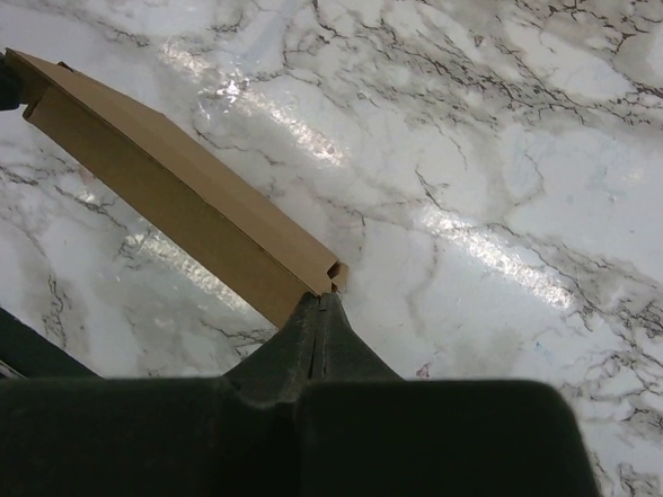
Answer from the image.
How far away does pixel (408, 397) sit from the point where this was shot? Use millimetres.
33
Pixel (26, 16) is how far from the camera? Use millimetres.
248
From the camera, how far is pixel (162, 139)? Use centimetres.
16.7
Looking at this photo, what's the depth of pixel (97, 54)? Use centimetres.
24.7
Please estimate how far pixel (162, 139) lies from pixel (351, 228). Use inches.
4.4
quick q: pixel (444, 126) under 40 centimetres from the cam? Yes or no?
yes
